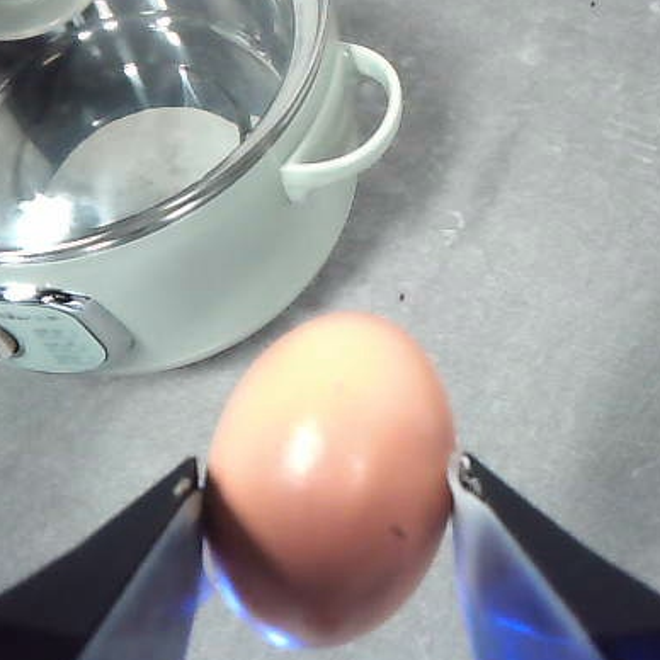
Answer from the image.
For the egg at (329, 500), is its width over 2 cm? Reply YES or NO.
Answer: YES
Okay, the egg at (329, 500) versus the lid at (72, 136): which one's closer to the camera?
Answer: Pretty sure it's the egg.
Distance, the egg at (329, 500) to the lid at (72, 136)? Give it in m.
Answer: Approximately 0.395 m.
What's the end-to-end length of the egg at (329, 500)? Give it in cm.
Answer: close to 5.3 cm
